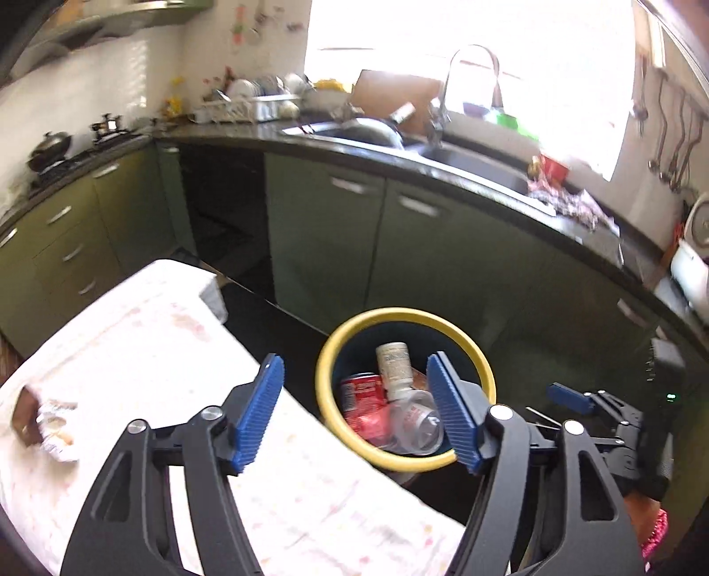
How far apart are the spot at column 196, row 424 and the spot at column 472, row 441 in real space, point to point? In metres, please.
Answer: 0.081
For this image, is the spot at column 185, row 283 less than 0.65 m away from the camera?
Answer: yes
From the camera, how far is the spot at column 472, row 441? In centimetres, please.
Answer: 6.5
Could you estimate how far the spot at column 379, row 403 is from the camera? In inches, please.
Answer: 14.3
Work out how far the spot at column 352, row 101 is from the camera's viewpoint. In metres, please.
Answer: 0.935
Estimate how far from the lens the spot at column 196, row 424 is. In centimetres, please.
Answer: 6.4
